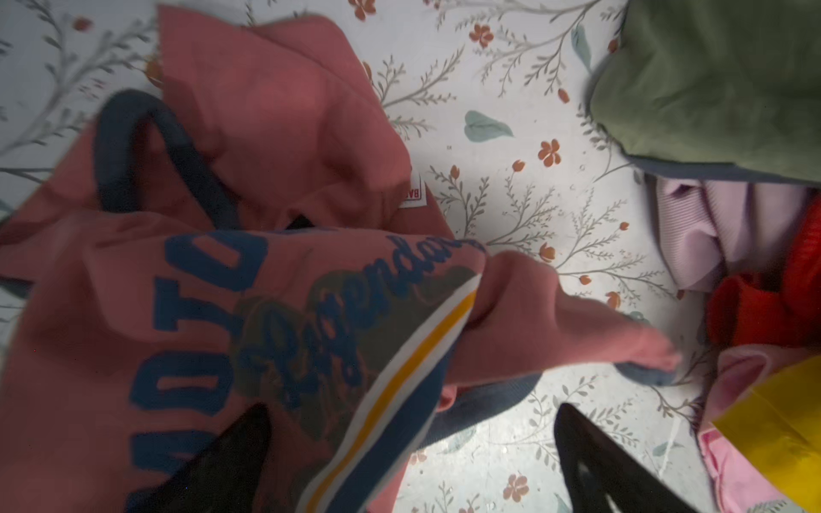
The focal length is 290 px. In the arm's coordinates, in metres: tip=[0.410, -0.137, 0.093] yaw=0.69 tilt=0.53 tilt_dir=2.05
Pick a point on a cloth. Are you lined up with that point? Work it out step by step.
Cloth: at (708, 89)
Where the gripper would land: (391, 355)
Offset right in the picture ~ 0.159 m
Offset up in the picture ~ 0.133 m
Picture right, in the arm's axes = (cos(yaw), sin(yaw)) = (cos(0.69), sin(0.69)) = (0.771, 0.637)
Picture up, in the arm's axes = (-sin(yaw), cos(yaw)) = (-0.637, 0.771)
Move = offset right * picture right + offset up * picture up = 0.159 * (0.771, 0.637) + 0.133 * (-0.637, 0.771) = (0.038, 0.204) m
Target = tip + move = (0.410, -0.137) + (0.038, 0.204) = (0.448, 0.067) m
Distance to move = sqrt(0.038**2 + 0.204**2) = 0.208 m
Lined up (within 0.02 m)? 0.208 >= 0.02, so no
